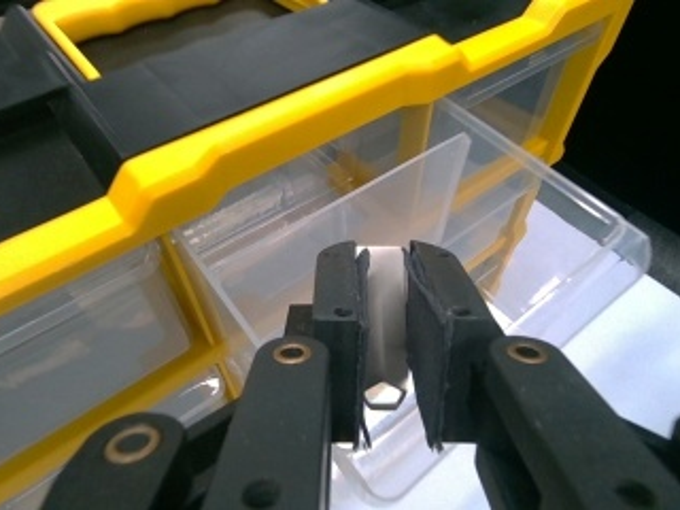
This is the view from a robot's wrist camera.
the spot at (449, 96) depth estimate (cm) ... 19
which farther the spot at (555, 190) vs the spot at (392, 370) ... spot at (555, 190)
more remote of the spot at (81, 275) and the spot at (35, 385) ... spot at (35, 385)
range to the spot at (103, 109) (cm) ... 15
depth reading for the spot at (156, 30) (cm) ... 21
